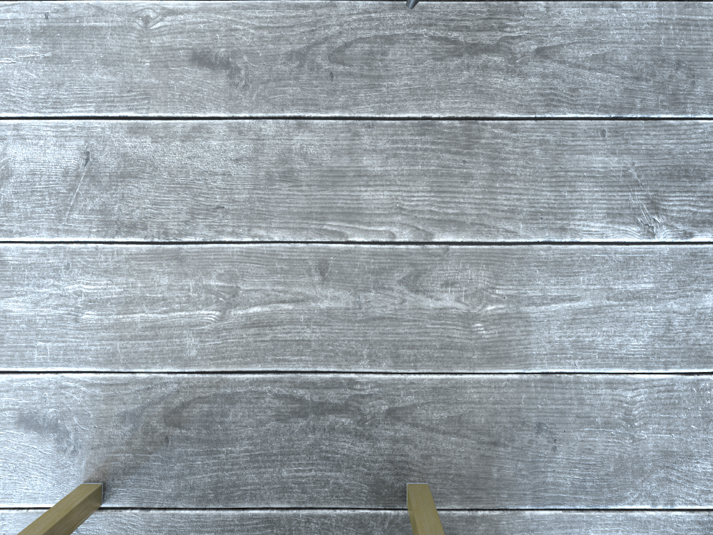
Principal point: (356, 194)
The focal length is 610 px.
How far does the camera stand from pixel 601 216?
841 millimetres

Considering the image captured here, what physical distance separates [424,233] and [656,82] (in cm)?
39

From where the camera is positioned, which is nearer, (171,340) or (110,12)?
(171,340)

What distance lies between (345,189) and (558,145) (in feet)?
0.99

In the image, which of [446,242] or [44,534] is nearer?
[44,534]

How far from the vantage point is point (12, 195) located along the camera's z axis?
2.77ft

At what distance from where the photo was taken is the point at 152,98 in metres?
0.86

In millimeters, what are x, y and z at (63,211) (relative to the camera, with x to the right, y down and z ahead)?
(-402, 23, 842)

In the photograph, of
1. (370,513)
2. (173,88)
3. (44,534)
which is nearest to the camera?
(44,534)

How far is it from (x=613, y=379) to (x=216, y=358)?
0.53 meters

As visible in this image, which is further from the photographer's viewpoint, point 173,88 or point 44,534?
point 173,88

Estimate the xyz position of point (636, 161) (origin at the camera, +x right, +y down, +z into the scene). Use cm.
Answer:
(39, -4, 85)

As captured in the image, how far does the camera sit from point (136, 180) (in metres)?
0.85

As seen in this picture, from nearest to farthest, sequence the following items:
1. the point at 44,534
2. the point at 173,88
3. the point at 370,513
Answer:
the point at 44,534 → the point at 370,513 → the point at 173,88

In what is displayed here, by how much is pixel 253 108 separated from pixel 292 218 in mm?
165

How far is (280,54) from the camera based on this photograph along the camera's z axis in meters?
0.87

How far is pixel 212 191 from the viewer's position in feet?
2.78

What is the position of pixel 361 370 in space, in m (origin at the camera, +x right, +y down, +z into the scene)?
(0.01, 0.23, 0.82)

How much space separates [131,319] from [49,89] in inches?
13.5

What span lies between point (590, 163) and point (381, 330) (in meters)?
0.37

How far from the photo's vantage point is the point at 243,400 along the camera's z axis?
81 cm

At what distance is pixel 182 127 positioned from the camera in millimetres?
855

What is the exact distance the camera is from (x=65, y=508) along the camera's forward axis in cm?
71
